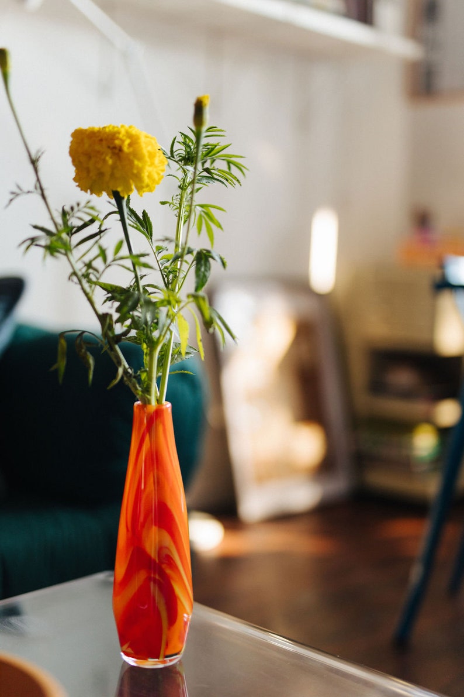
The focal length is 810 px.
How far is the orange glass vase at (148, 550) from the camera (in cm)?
81.7
